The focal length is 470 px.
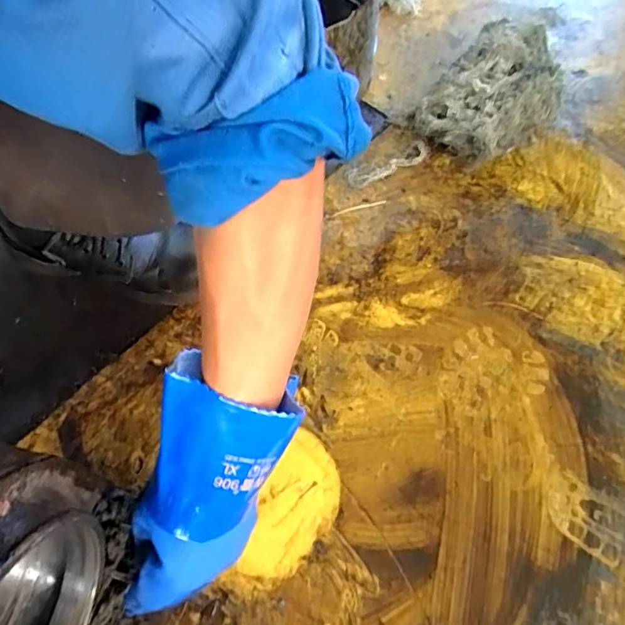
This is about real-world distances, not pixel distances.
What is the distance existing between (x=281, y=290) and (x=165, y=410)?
0.119 metres

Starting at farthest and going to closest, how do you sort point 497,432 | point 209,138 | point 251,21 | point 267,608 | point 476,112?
1. point 476,112
2. point 497,432
3. point 267,608
4. point 209,138
5. point 251,21

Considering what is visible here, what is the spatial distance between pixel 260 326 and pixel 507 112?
0.530 m

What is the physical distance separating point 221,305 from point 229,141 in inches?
3.98

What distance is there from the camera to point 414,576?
1.537 ft

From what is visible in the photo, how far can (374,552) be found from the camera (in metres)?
0.480

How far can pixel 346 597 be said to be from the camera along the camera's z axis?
463 mm

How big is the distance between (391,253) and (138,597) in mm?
456

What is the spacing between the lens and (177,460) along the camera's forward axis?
321 mm

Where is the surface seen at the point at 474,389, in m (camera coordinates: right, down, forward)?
(0.187, 0.089, 0.547)

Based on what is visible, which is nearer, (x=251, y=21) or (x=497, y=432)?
(x=251, y=21)

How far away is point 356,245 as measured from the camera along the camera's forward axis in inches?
24.66

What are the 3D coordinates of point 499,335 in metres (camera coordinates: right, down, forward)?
(0.226, 0.028, 0.573)

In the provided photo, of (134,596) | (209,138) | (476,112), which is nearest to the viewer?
(209,138)

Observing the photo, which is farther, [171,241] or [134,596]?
[171,241]

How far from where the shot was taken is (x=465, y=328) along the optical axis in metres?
0.576

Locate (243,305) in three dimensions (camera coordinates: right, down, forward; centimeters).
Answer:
(-4.1, -0.4, 28.1)

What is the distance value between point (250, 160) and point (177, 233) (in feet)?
1.276

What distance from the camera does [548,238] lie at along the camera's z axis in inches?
24.62

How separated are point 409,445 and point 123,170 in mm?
399

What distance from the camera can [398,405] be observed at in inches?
21.25

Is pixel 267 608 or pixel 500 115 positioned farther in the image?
pixel 500 115

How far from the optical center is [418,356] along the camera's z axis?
0.565 metres
